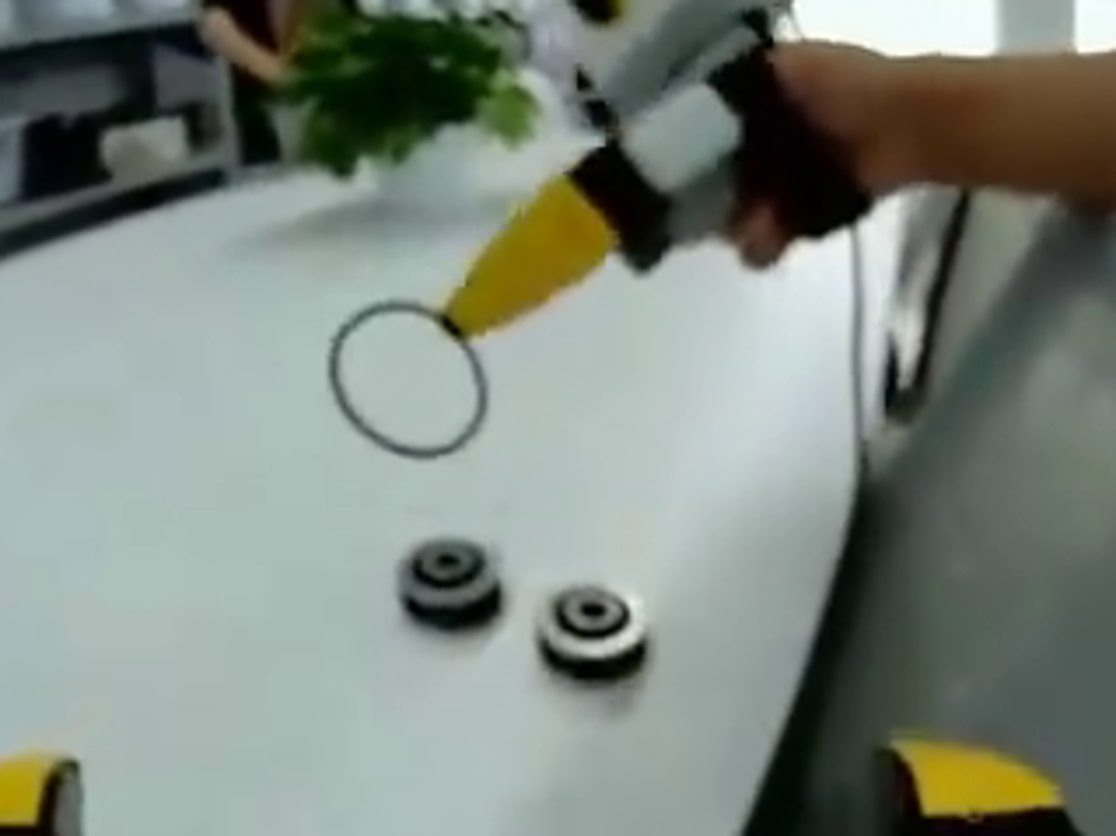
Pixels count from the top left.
further back: the potted plant @ (379, 85) or the small metal wheel @ (449, 575):
the potted plant
width (the small metal wheel @ (449, 575)):
0.040 meters
